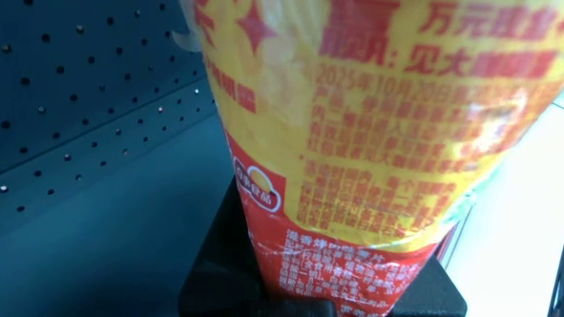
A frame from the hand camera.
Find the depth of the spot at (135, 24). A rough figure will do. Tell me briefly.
Maybe 11 inches.
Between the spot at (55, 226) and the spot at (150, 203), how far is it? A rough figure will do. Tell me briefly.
approx 4 inches
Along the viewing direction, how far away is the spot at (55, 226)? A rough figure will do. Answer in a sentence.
The spot at (55, 226) sits about 11 inches away.
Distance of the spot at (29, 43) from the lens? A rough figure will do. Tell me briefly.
Looks like 8 inches.
